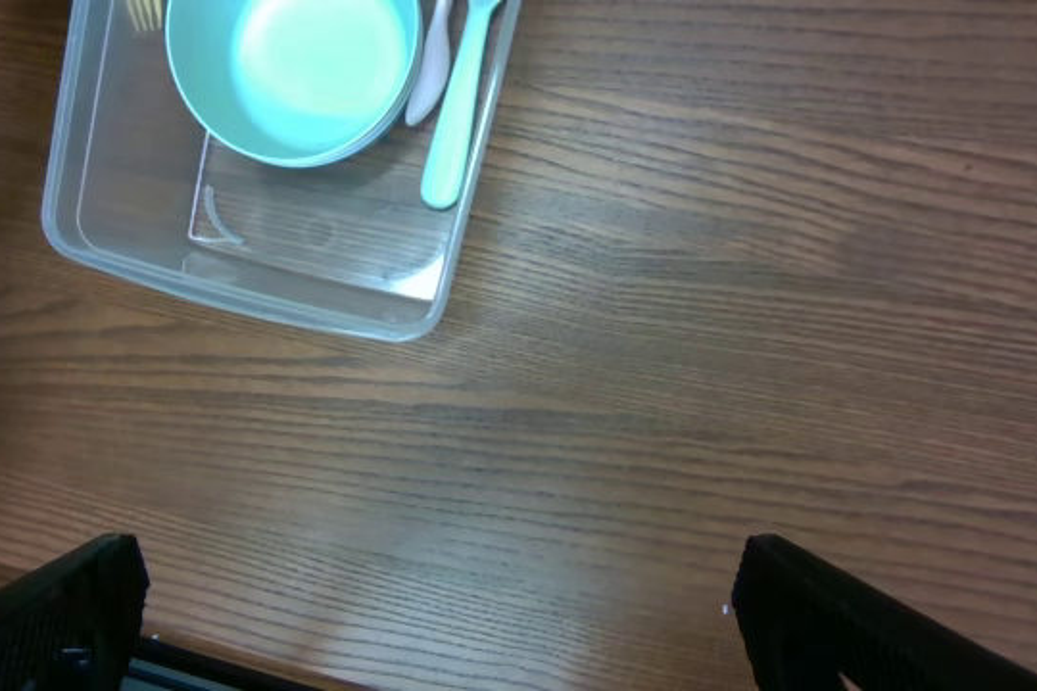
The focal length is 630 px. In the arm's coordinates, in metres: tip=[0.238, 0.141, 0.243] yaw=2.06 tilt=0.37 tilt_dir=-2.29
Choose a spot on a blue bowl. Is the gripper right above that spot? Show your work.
Blue bowl: at (292, 68)
Spot straight below the gripper: (494, 367)
Offset right in the picture ~ -0.108 m
Offset up in the picture ~ 0.161 m
Picture right, in the arm's axes = (cos(yaw), sin(yaw)) = (cos(2.06), sin(2.06)) = (-0.470, 0.883)
Picture up, in the arm's axes = (-sin(yaw), cos(yaw)) = (-0.883, -0.470)
Move = offset right * picture right + offset up * picture up = -0.108 * (-0.470, 0.883) + 0.161 * (-0.883, -0.470) = (-0.091, -0.171) m
New position = tip + move = (0.238, 0.141) + (-0.091, -0.171) = (0.147, -0.030) m
Length of the move = sqrt((-0.091)**2 + (-0.171)**2) = 0.194 m
Lined up (within 0.02 m)? 0.194 >= 0.02, so no
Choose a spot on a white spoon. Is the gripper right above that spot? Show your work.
White spoon: at (433, 68)
Spot straight below the gripper: (494, 367)
Offset right in the picture ~ -0.034 m
Offset up in the picture ~ 0.161 m
Picture right, in the arm's axes = (cos(yaw), sin(yaw)) = (cos(2.06), sin(2.06)) = (-0.470, 0.883)
Picture up, in the arm's axes = (-sin(yaw), cos(yaw)) = (-0.883, -0.470)
Move = offset right * picture right + offset up * picture up = -0.034 * (-0.470, 0.883) + 0.161 * (-0.883, -0.470) = (-0.126, -0.106) m
New position = tip + move = (0.238, 0.141) + (-0.126, -0.106) = (0.112, 0.035) m
Length of the move = sqrt((-0.126)**2 + (-0.106)**2) = 0.165 m
Lined up (within 0.02 m)? 0.165 >= 0.02, so no
